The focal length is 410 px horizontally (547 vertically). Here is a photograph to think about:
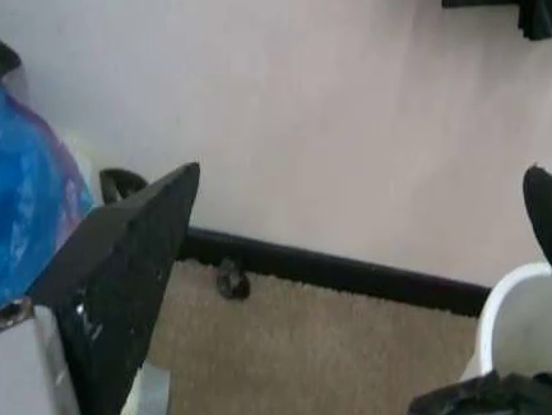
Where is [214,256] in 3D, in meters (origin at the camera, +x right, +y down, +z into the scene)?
(-0.088, 0.054, 0.640)

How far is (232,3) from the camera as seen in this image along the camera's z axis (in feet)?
1.480

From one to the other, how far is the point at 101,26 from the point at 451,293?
0.585m

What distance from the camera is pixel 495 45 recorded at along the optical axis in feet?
1.483

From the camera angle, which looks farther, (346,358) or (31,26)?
(346,358)

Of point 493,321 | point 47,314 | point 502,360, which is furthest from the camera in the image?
point 502,360

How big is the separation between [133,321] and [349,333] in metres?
0.570

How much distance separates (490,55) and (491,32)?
0.074ft

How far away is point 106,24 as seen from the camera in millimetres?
475

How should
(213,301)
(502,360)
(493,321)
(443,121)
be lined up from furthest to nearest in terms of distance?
(213,301), (443,121), (502,360), (493,321)

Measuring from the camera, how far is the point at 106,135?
552mm

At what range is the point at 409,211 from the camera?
1.940 feet

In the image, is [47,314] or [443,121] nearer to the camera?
[47,314]

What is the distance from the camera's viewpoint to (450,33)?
1.473 ft

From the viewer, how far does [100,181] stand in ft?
1.889

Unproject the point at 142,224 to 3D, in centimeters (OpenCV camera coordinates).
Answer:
(-2.9, 0.3, 9.7)

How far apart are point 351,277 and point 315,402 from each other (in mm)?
163

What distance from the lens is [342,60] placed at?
476 millimetres

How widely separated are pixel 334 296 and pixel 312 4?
13.93 inches

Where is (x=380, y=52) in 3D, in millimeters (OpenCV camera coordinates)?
(123, -135, 468)

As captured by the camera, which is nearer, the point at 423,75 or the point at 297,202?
the point at 423,75

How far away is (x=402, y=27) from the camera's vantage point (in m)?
0.450

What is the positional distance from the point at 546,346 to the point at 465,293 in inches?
10.81
